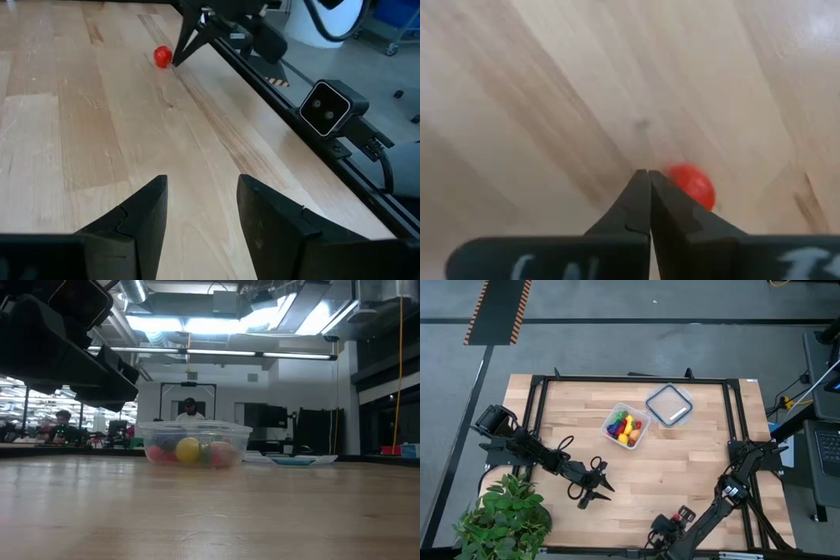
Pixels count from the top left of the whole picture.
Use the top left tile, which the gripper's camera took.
Would the hand remain short of the black frame rail at 336,160 following a 20 cm forward move along its axis?
(1) Yes
(2) No
2
quick check: the black frame rail at 336,160 left or right of the tool tip
(1) right
(2) left
1
